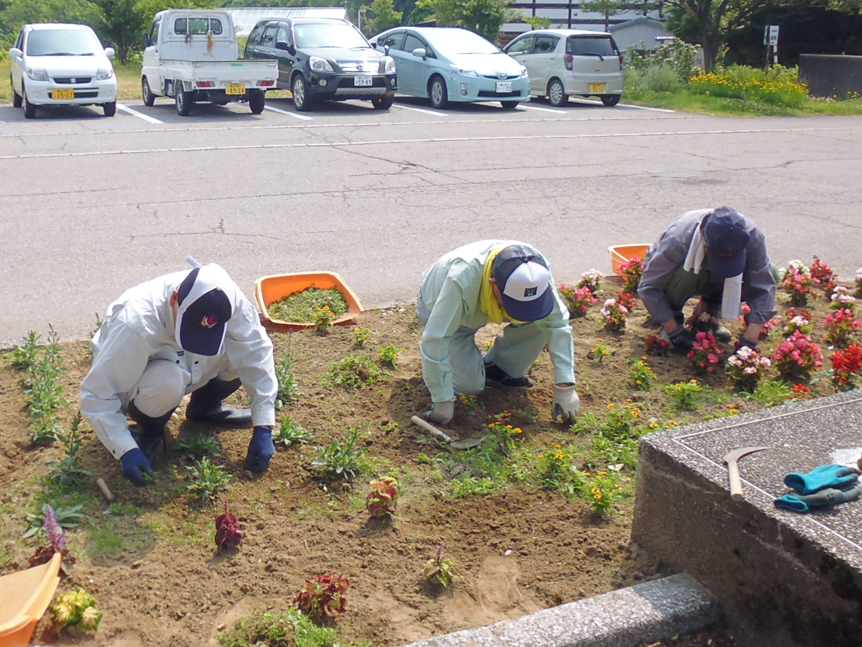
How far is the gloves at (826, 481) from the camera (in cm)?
296.6
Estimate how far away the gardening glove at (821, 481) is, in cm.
296.6
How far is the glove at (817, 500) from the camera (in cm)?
267.2
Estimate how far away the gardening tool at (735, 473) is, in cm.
284.0
